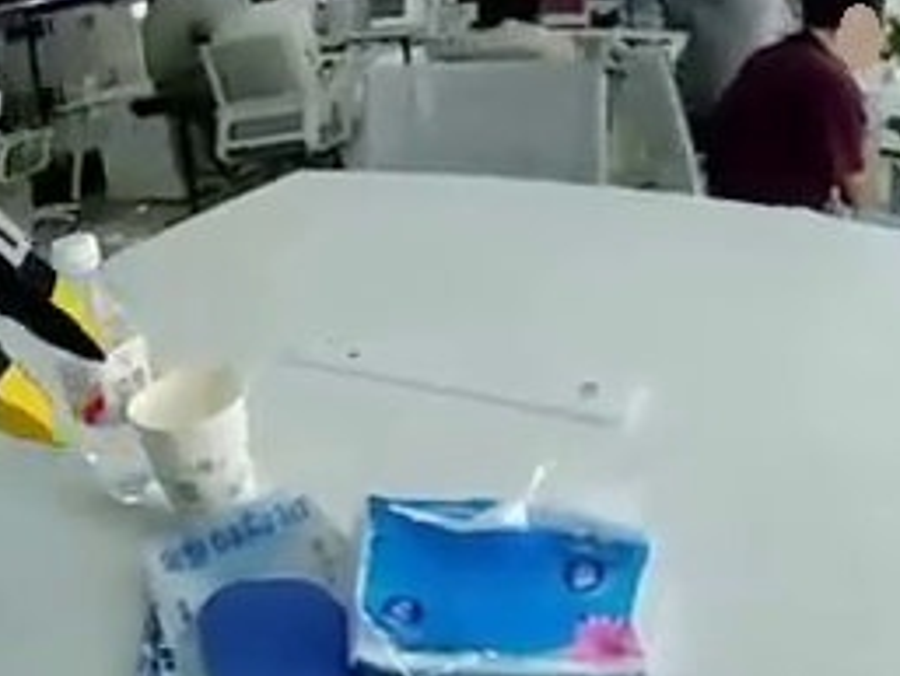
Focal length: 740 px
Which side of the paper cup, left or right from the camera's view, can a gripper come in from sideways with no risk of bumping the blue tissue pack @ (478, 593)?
left
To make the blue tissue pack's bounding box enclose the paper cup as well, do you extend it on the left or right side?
left
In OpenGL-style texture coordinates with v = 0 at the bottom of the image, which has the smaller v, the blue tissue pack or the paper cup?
the blue tissue pack
